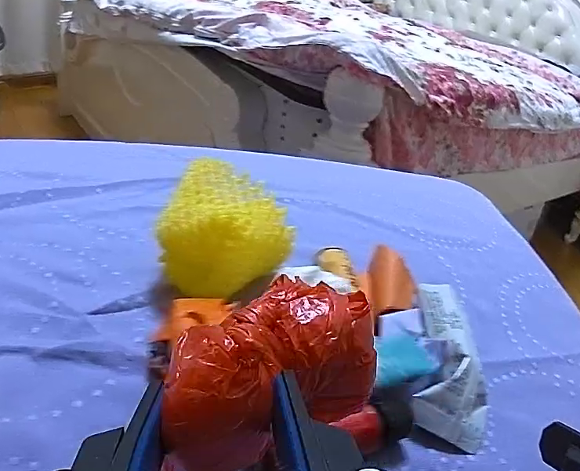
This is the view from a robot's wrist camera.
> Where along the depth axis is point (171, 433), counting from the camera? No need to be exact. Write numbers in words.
ten centimetres
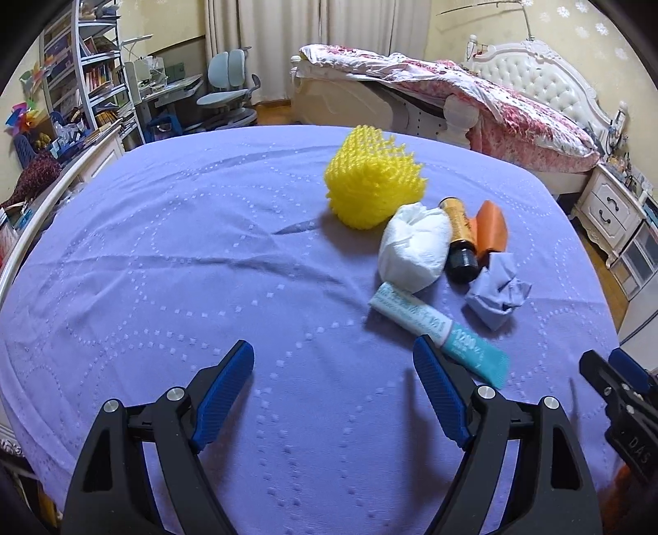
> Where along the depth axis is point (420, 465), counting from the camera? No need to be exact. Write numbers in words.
nine centimetres
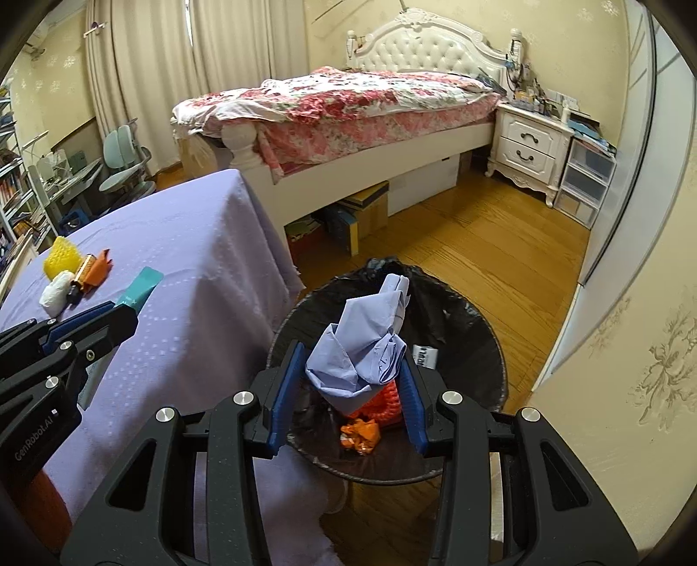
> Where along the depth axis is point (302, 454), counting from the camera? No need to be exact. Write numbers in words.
twenty-one centimetres
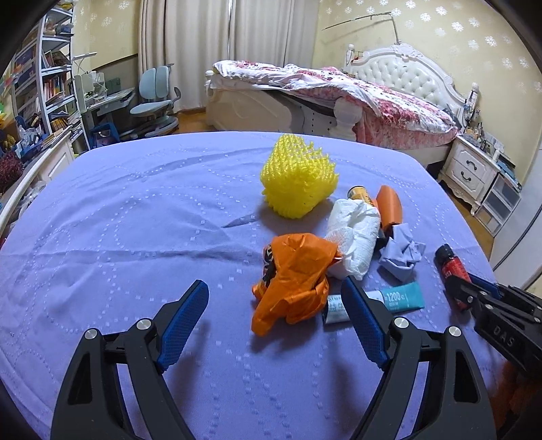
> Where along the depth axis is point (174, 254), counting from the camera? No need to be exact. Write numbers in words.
sixteen centimetres
